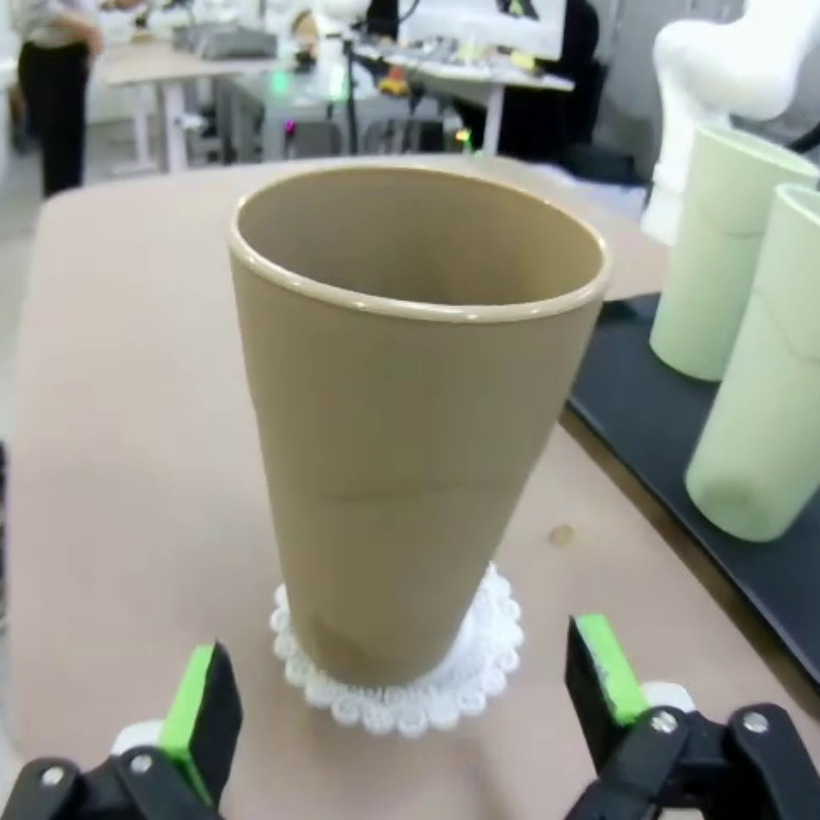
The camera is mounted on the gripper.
[request] Please work out how wide the brown cup is.
A: 3 inches
B: 4 inches
[reply] A
[request] please estimate depth for the brown cup
A: 4 inches
B: 3 inches
C: 2 inches
[reply] A
